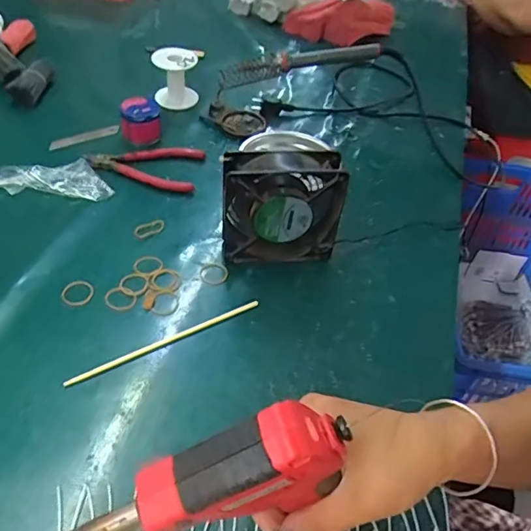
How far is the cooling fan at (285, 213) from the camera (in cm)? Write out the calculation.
Opposite edges: (222, 205), (344, 205)
True size across the line of sight ≈ 12.9 cm
Size in the image = 344 - 222 = 122 px
Focal length ≈ 500 px
Depth = focal length · true size / size in the image = 500 · 12.9 / 122 = 52.9 cm
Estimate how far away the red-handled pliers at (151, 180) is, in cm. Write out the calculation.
Opposite edges: (86, 159), (205, 153)
True size across the line of sight ≈ 15.6 cm
Size in the image = √((205 - 86)² + (159 - 153)²) = 119 px
Depth = focal length · true size / size in the image = 500 · 15.6 / 119 = 65.5 cm
